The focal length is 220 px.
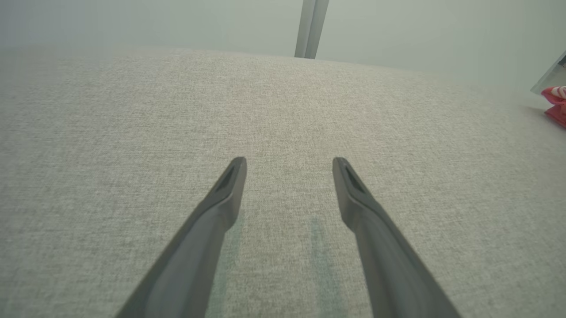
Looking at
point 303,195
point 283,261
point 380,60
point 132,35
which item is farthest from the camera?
point 380,60

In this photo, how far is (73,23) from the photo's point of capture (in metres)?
0.50

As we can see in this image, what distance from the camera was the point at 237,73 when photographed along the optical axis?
257mm

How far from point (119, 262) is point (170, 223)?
0.03 meters

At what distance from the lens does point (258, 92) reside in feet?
0.75

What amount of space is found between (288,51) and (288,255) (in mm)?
617

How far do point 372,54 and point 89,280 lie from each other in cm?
77.9

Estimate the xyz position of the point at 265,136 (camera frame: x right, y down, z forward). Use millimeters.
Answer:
(-15, -12, 178)

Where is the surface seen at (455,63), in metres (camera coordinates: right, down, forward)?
(0.590, -0.300, 0.725)

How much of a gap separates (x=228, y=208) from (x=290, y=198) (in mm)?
66

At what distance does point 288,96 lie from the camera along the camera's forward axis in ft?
0.75

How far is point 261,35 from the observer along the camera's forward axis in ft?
1.92

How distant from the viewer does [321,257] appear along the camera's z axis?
117mm

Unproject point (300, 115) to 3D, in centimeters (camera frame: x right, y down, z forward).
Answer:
(1.5, -3.4, 20.5)

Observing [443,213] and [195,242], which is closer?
[195,242]

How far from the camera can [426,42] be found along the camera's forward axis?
663mm

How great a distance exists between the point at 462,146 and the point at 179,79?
295 millimetres

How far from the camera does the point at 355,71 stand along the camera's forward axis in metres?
0.32

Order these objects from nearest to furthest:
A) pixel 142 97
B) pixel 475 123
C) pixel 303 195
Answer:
pixel 303 195, pixel 142 97, pixel 475 123

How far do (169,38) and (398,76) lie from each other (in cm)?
56.2

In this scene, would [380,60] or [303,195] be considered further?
[380,60]

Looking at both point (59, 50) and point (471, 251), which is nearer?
point (471, 251)

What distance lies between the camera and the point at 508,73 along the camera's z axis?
77.5cm
